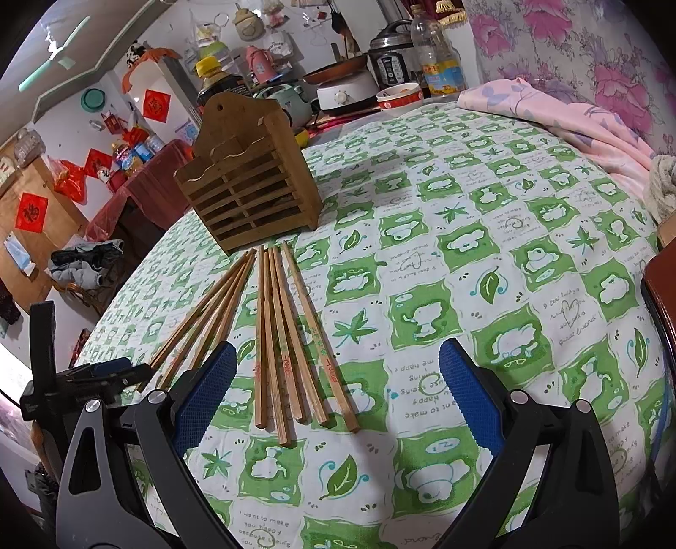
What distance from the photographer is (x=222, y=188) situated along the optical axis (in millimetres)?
270

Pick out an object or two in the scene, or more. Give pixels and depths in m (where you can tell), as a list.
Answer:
- pink cloth [562, 118]
- slatted wooden utensil holder [249, 190]: 0.268 m
- green-and-white tablecloth [485, 236]: 0.180 m

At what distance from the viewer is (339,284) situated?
20.8cm

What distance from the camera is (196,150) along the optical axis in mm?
293

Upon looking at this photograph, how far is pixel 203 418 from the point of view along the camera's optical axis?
0.073m

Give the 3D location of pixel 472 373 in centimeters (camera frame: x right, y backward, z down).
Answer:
(4.9, -8.1, 3.8)

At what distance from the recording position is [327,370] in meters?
0.154

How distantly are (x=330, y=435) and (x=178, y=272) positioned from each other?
38.0cm

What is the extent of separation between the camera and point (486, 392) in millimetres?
69

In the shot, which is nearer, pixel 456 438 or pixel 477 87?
pixel 456 438

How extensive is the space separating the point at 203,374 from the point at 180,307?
0.854 feet

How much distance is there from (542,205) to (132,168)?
85.97 inches

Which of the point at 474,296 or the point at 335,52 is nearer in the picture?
the point at 474,296

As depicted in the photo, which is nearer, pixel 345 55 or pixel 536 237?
pixel 536 237

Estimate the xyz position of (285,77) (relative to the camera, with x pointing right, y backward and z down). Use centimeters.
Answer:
(-44.6, -171.7, -162.6)

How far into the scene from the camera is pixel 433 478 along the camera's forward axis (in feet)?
0.286

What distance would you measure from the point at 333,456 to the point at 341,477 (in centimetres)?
1.4

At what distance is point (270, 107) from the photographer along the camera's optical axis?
0.830 ft
